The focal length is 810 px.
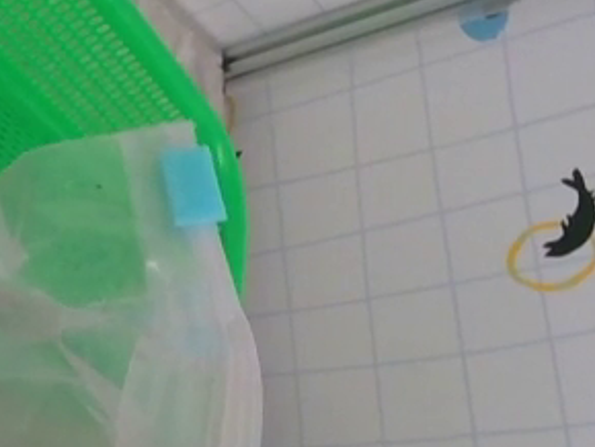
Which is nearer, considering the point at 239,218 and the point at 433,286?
the point at 239,218

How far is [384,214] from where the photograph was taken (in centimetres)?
85.0

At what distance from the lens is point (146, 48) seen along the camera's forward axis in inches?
21.20

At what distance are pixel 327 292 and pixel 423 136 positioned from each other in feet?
0.616

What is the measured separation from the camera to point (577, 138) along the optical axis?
0.795 meters

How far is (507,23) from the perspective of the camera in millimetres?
852

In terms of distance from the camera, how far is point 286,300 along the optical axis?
0.865 m

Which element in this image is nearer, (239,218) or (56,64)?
(56,64)

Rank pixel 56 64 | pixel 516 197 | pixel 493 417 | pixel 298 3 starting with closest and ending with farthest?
pixel 56 64 → pixel 493 417 → pixel 516 197 → pixel 298 3

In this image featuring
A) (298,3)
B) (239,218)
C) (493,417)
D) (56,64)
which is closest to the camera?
(56,64)

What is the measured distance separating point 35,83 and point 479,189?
1.486 ft

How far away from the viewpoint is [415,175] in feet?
2.784

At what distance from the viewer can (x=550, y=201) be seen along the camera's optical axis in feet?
2.585

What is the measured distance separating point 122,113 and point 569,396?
465 mm

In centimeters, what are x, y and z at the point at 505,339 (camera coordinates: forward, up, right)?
(76.9, -11.0, 19.5)

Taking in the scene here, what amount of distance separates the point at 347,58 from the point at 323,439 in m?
0.414

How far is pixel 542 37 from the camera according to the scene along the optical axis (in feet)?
2.736

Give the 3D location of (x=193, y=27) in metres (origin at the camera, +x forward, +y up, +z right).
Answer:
(0.874, 0.206, -0.111)

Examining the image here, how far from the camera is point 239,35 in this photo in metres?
0.926

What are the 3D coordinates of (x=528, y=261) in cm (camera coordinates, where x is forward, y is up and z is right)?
(78.1, -3.7, 21.6)

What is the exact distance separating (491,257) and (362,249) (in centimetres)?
13.1

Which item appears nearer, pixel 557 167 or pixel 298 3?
pixel 557 167

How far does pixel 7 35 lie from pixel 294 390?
0.473m
